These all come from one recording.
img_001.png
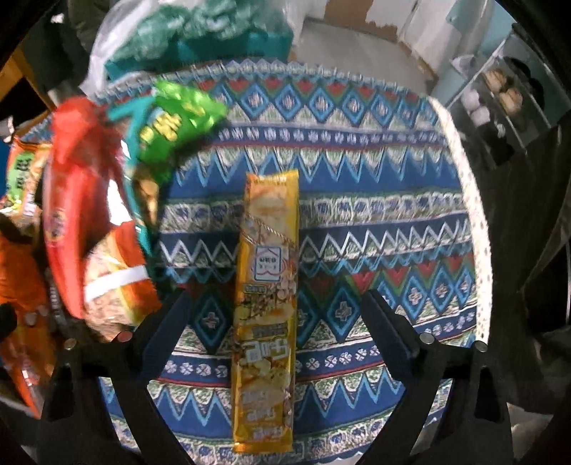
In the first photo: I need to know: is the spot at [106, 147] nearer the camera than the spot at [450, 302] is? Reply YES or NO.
YES

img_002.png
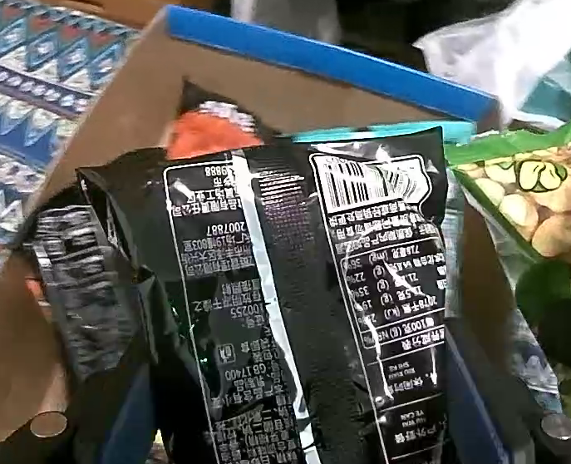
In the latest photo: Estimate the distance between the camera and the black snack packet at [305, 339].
10.5 centimeters

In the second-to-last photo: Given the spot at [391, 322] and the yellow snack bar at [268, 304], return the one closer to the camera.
the spot at [391, 322]

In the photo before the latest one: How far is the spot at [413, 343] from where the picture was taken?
6.2 centimeters

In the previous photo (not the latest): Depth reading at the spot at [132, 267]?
12.3 centimeters

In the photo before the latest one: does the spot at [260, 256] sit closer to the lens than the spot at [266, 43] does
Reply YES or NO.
YES

